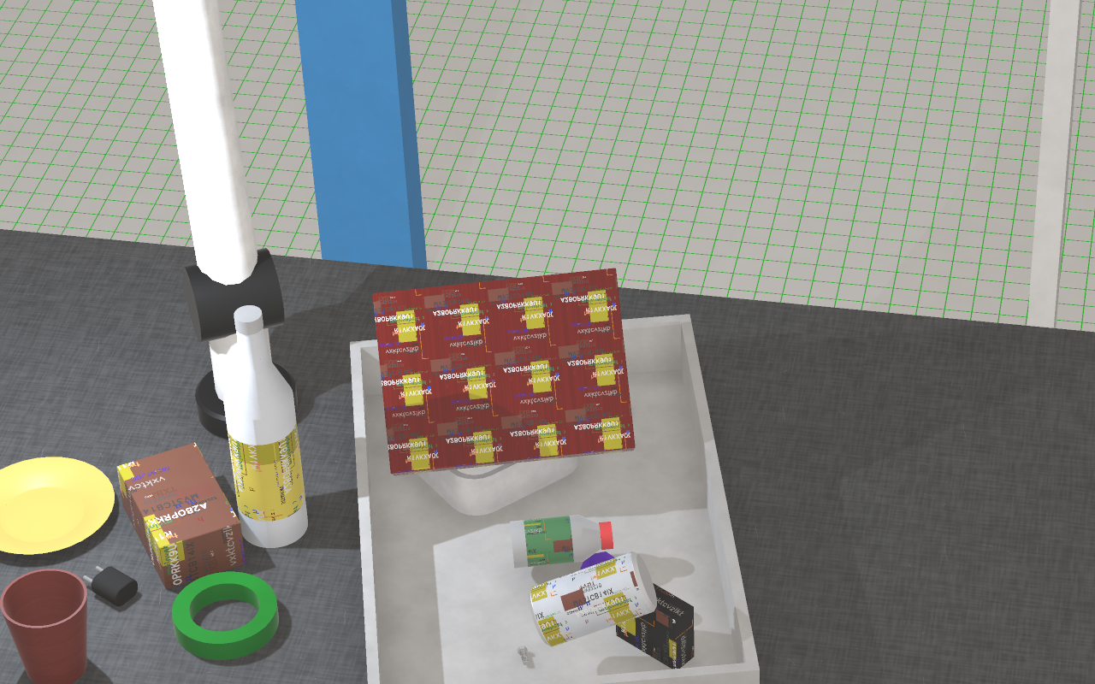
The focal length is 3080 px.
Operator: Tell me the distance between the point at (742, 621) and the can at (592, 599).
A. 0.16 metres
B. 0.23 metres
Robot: A.
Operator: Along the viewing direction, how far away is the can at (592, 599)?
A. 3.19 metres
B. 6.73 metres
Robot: A.
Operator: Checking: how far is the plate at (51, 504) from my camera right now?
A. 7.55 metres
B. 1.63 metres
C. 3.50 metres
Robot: C.
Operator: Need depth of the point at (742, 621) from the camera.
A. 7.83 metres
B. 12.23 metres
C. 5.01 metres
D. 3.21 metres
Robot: D.
